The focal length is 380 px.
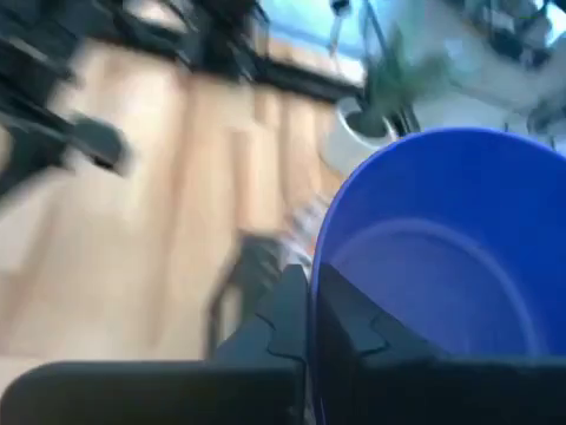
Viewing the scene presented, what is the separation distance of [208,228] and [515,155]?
14.90 inches

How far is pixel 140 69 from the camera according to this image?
61.4cm

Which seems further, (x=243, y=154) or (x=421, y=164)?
(x=243, y=154)

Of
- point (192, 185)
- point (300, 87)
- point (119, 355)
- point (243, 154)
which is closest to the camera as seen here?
point (119, 355)

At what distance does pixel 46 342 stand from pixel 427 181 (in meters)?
0.35

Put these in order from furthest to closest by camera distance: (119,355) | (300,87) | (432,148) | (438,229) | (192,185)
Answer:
(300,87) → (192,185) → (119,355) → (438,229) → (432,148)

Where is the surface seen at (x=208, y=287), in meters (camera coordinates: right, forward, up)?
(-0.084, 0.427, -0.084)

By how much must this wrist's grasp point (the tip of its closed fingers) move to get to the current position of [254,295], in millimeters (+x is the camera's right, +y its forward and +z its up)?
(-29, 189, -46)

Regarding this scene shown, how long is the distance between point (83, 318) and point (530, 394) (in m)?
0.40

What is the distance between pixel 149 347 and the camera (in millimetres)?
365

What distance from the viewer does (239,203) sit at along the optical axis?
1.700ft

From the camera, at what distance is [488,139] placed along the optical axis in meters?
0.14

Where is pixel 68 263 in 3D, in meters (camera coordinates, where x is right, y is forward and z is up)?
(-0.220, 0.385, -0.053)

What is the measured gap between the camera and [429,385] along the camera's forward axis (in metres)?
0.04

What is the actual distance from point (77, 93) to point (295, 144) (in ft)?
1.09

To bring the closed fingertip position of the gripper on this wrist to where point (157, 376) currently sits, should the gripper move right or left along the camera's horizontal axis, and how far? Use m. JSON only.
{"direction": "left", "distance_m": 0.018}

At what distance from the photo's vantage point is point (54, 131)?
0.883 feet

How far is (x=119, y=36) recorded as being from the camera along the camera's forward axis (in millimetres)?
615

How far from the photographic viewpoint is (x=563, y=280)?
15.2 cm

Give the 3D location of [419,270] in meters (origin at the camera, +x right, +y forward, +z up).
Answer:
(0.055, 0.156, -0.024)

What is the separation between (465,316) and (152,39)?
64.2 centimetres

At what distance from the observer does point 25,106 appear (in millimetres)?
264

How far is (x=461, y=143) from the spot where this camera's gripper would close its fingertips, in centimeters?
7.9

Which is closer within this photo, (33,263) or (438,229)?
(438,229)

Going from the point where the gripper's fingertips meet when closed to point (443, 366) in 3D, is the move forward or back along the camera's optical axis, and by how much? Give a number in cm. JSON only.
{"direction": "back", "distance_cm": 6.9}

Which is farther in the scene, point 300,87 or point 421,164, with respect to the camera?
point 300,87

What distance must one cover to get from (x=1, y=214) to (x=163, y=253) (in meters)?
0.17
